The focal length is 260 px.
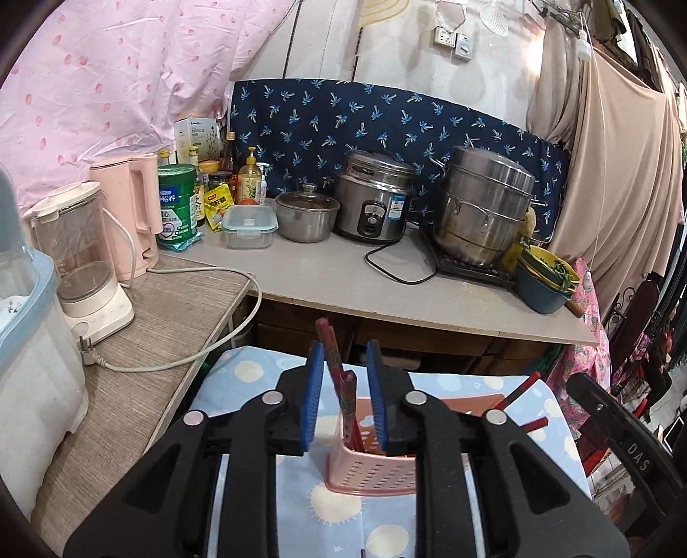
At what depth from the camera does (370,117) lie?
2.729 feet

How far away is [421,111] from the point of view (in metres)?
0.796

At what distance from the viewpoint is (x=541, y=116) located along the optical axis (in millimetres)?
755

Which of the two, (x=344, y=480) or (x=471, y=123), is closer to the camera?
(x=344, y=480)

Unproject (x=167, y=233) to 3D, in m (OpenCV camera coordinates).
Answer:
(-0.442, -0.113, 0.546)

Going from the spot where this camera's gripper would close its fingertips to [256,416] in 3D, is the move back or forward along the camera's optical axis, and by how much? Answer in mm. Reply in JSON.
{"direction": "back", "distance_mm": 64}

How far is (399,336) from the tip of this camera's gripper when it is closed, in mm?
581

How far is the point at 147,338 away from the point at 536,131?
1468 mm

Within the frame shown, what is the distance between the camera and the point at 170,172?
490 mm

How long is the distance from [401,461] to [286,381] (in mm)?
164

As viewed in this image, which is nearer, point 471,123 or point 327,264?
point 327,264

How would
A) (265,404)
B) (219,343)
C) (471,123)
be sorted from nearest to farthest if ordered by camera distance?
(265,404), (219,343), (471,123)

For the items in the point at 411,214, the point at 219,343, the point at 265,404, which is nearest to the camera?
the point at 265,404

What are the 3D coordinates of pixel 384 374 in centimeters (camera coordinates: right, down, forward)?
(1.4, 3.5, 9.1)

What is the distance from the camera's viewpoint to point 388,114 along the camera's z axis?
32.17 inches

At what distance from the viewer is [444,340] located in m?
0.687

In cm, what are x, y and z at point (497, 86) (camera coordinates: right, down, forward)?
(67.1, -84.1, 77.9)

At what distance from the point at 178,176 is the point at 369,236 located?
21.56 inches

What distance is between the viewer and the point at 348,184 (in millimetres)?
731

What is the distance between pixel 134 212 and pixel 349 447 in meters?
0.512

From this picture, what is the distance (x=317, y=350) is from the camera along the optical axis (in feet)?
0.368

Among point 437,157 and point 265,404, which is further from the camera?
point 437,157

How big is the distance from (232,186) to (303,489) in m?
0.828

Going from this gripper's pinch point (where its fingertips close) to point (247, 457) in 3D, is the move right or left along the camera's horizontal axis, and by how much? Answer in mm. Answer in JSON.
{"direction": "left", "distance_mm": 24}

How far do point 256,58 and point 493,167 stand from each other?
1.015 m

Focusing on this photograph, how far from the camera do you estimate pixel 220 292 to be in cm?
44.6

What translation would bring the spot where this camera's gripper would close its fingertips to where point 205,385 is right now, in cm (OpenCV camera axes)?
(-21.7, 13.2, 21.5)
